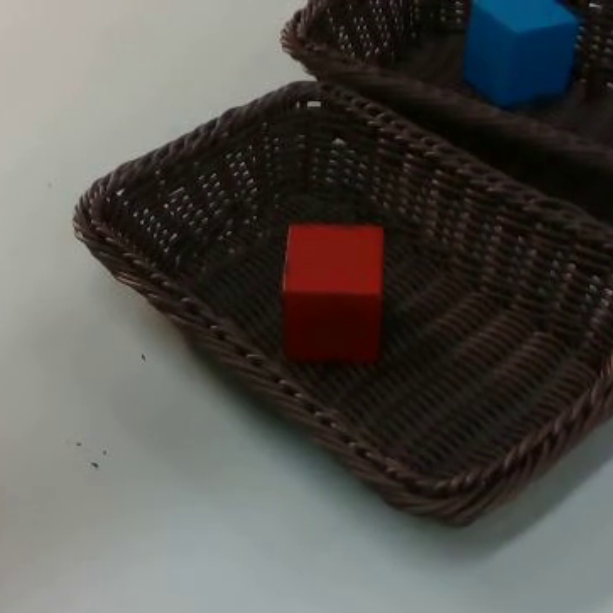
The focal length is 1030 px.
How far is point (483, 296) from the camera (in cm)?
55.6
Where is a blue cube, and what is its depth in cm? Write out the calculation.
Pixel: (520, 41)
Endpoints: (465, 54), (575, 54)
Size in the image = 575 − 465 = 110 px
True size ≈ 6.8 cm
Distance from the camera = focal length × true size / size in the image = 1030 × 6.8 / 110 = 63.7 cm
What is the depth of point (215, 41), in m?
0.772
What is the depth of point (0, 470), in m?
0.509
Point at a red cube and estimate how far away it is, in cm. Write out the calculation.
Pixel: (333, 274)
Endpoints: (332, 225), (332, 360)
Size in the image = 360 − 225 = 135 px
True size ≈ 6.8 cm
Distance from the camera = focal length × true size / size in the image = 1030 × 6.8 / 135 = 51.9 cm
